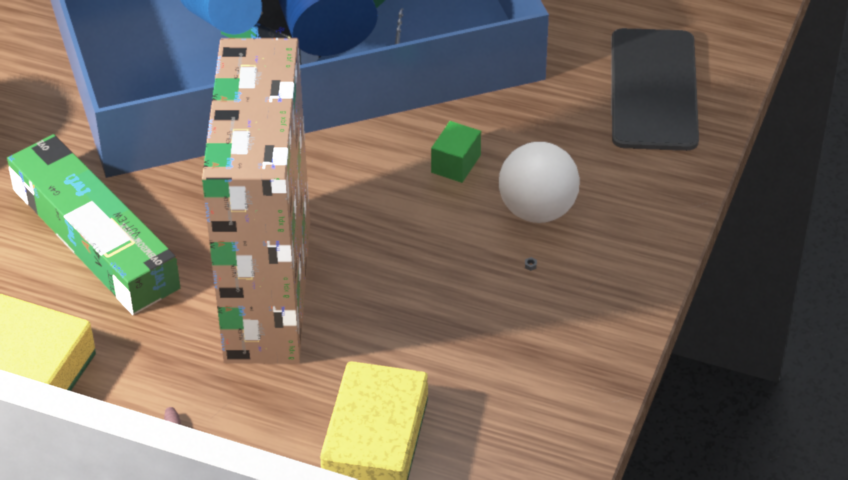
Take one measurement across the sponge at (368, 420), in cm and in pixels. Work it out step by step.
Actual span ~ 6.5 cm
Endpoints: (334, 412), (419, 432)
Span in pixels = sqrt((419 - 334)**2 + (432 - 412)**2) = 87 px
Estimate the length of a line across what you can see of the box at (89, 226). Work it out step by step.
Actual span ~ 5.7 cm
Endpoints: (69, 246), (119, 199)
Span in pixels = sqrt((119 - 69)**2 + (246 - 199)**2) = 69 px
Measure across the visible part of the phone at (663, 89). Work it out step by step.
Actual span ~ 7.4 cm
Endpoints: (612, 89), (696, 89)
Span in pixels = 696 - 612 = 84 px
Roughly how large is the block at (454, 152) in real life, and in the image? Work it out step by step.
Actual span ~ 4.6 cm
Endpoints: (447, 177), (464, 125)
Span in pixels = sqrt((464 - 447)**2 + (177 - 125)**2) = 55 px
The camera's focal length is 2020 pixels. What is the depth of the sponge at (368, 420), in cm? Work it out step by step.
Distance = focal length * actual span / span in pixels = 2020 * 6.5 / 87 = 150.9 cm
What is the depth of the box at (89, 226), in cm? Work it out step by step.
Distance = focal length * actual span / span in pixels = 2020 * 5.7 / 69 = 166.9 cm
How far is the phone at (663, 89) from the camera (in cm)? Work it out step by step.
Distance = focal length * actual span / span in pixels = 2020 * 7.4 / 84 = 178.0 cm
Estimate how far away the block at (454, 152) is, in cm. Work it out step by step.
Distance = focal length * actual span / span in pixels = 2020 * 4.6 / 55 = 168.9 cm
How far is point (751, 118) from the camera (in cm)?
177.2
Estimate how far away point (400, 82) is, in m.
1.756
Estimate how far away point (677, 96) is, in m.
1.780
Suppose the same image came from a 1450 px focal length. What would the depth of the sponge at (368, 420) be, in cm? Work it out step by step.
Distance = focal length * actual span / span in pixels = 1450 * 6.5 / 87 = 108.3 cm
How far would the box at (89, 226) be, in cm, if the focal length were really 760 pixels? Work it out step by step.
Distance = focal length * actual span / span in pixels = 760 * 5.7 / 69 = 62.8 cm
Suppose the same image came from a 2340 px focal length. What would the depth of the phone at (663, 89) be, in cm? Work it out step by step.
Distance = focal length * actual span / span in pixels = 2340 * 7.4 / 84 = 206.1 cm
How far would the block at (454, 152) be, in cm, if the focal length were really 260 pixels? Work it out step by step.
Distance = focal length * actual span / span in pixels = 260 * 4.6 / 55 = 21.7 cm
